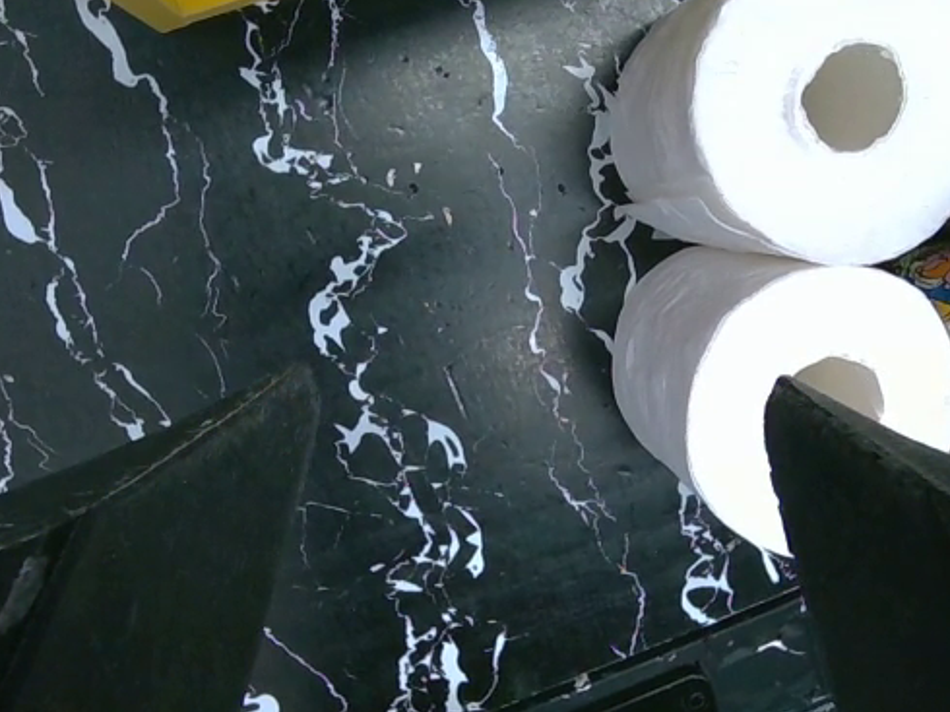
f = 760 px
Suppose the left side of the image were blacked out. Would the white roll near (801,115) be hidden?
No
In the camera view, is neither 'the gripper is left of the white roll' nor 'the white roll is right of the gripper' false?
Yes
